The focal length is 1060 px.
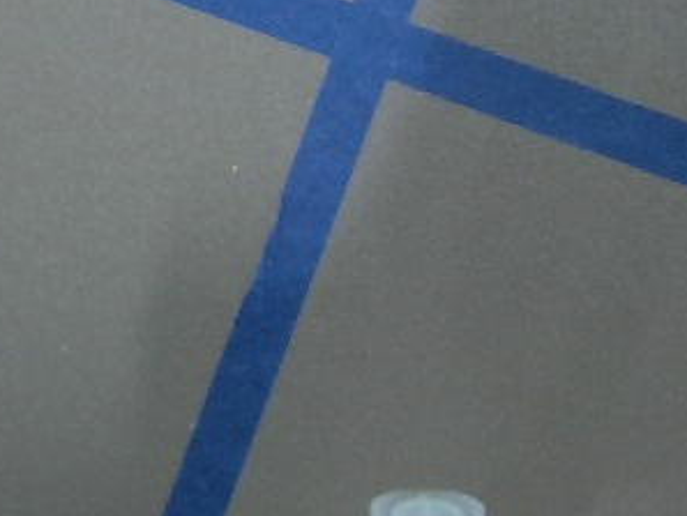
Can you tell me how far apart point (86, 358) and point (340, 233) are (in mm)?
49

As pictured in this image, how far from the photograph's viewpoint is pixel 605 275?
18.1 centimetres

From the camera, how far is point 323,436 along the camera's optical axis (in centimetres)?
18.6

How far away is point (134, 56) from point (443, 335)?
0.071 meters

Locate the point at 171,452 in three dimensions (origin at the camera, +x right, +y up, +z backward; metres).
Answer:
(-0.030, -0.033, -0.187)

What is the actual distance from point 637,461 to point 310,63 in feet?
0.287

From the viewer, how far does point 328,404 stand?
0.185m

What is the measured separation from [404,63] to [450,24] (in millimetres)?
10

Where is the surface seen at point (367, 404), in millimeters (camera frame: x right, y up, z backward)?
(4, -25, -185)

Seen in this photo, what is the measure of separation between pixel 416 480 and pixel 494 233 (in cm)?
4.4

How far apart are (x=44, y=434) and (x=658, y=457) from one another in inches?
4.13

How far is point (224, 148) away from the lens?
18.1cm

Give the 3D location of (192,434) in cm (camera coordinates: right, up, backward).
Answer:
(-2.6, -3.0, -18.7)

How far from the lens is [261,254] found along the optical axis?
18.3 centimetres

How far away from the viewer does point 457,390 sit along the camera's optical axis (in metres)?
0.184

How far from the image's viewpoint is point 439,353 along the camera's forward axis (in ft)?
0.602

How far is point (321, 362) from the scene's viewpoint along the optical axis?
0.605ft

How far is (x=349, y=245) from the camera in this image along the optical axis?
182mm
